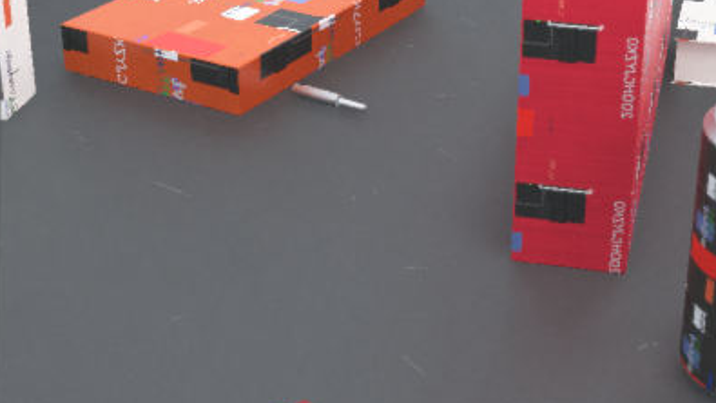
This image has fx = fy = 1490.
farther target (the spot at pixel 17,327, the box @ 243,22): the box @ 243,22
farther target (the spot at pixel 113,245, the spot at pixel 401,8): the spot at pixel 401,8
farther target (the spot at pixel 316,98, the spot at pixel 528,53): the spot at pixel 316,98
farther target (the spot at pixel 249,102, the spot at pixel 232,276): the spot at pixel 249,102
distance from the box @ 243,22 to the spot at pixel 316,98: 73 mm
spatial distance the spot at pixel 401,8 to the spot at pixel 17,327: 402 mm
